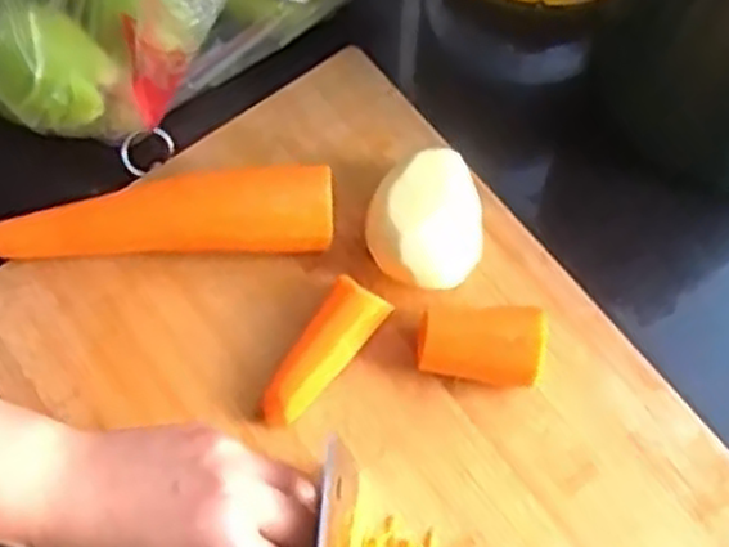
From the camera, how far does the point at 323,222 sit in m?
0.49

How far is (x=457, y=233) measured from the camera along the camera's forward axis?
19.43 inches

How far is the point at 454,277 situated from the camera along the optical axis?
0.49m

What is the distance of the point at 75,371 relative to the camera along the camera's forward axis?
0.49m

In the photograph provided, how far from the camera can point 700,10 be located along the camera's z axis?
464mm

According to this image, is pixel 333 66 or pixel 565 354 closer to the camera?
pixel 565 354

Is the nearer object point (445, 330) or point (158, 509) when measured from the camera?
point (158, 509)

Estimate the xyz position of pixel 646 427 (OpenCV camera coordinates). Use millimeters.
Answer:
(139, 76, 489)

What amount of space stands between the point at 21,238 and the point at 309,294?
0.15m

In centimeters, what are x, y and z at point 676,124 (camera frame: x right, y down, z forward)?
(16.7, -8.0, 53.0)

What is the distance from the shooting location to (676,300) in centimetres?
53.8

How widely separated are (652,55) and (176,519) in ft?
1.11

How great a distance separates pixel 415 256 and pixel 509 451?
0.346 ft

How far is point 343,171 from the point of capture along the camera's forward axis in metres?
0.54

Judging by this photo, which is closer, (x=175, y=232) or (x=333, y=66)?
(x=175, y=232)

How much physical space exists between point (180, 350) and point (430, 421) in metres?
0.13

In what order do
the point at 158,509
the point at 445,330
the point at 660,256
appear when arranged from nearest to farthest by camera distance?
1. the point at 158,509
2. the point at 445,330
3. the point at 660,256

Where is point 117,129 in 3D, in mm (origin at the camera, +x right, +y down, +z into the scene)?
(-132, -77, 521)

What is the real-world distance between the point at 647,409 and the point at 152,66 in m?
0.30

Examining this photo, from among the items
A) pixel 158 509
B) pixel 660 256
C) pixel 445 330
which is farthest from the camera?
pixel 660 256

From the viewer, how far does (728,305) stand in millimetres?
536

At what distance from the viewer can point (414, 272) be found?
48.2 cm

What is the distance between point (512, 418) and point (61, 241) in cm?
24.6
